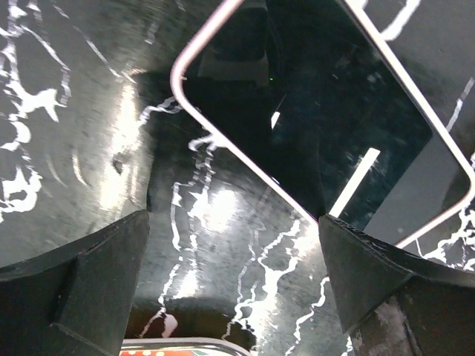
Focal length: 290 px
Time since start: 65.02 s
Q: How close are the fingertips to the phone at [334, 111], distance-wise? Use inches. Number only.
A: 2.8
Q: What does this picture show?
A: It shows your two dark gripper fingers above a glossy, dark marbled surface, with a flat, dark rounded rectangle that has a pale rim.
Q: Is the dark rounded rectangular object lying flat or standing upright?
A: Lying flat
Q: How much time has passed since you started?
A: 65.02 s
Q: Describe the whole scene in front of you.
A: A shiny dark surface with white veins and light speckles fills the view, with bright reflections on it. A flat, dark rectangular object with rounded corners and a pale rim lies towards the upper right. Your dark gripper fingers reach in from the lower corners, and part of an object with a pale rim and some orange shows at the bottom edge.
